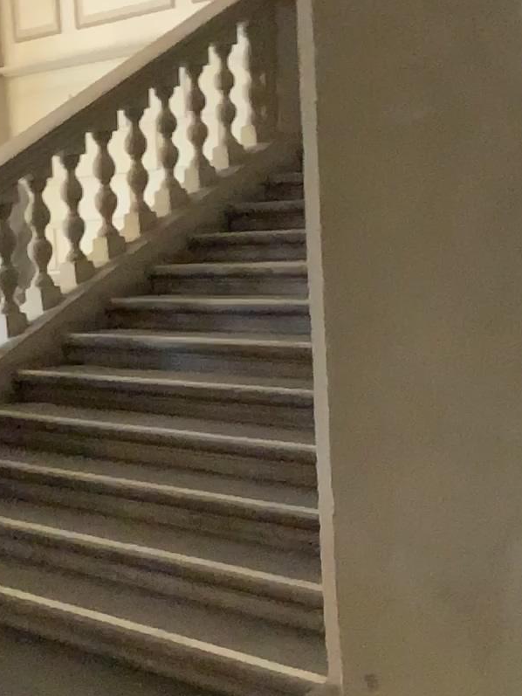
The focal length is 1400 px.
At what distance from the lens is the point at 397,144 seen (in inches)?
117

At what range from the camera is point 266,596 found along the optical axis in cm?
454

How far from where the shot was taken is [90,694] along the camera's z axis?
420cm

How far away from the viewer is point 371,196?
3039mm

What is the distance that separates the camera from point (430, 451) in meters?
3.02

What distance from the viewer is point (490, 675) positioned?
2988mm
